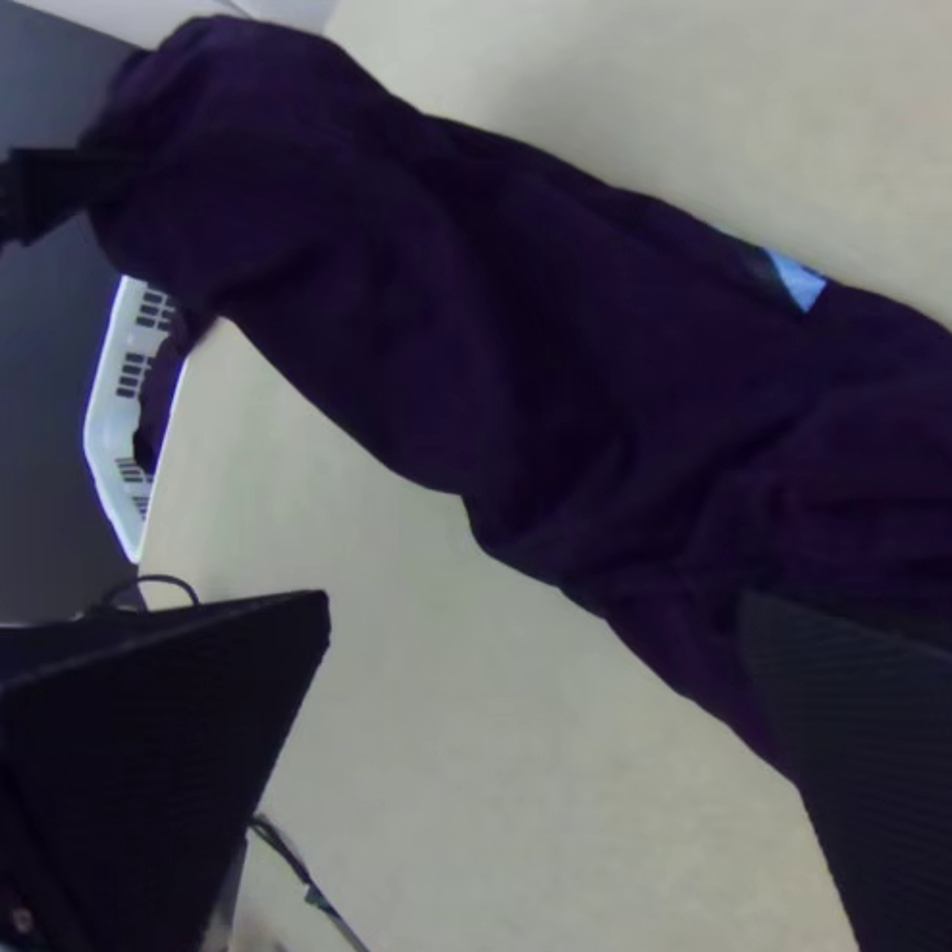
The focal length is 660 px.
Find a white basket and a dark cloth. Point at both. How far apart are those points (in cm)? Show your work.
White basket: pixel (143, 318), depth ≈ 93.0 cm
Dark cloth: pixel (708, 434), depth ≈ 26.3 cm
Difference in the image plane ≈ 74.1 cm
Depth difference = 93.0 - 26.3 = 66.7 cm
Straight-line distance = sqrt(difference in the image plane^2 + depth difference^2) = sqrt(74.1^2 + 66.7^2) = 99.7 cm
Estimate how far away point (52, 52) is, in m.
0.96
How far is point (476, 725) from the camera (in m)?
0.34
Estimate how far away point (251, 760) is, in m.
0.08
